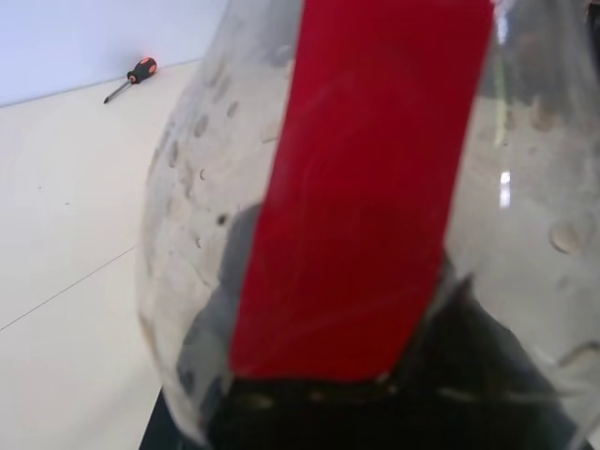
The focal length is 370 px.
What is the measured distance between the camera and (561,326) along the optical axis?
0.134 metres

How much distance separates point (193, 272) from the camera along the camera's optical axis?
18.6cm

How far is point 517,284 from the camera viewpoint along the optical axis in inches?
5.95

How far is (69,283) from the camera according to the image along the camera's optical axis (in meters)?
0.270

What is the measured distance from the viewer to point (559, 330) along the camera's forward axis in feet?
0.437

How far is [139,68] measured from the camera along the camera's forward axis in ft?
2.096

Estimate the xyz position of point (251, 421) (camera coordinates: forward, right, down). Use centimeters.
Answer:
(7.5, -1.0, 3.9)

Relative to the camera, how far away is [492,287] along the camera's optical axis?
0.148 m

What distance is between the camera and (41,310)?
254 mm

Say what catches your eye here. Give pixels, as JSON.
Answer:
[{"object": "red strip", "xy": [361, 187]}, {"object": "dark drink", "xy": [375, 416]}]
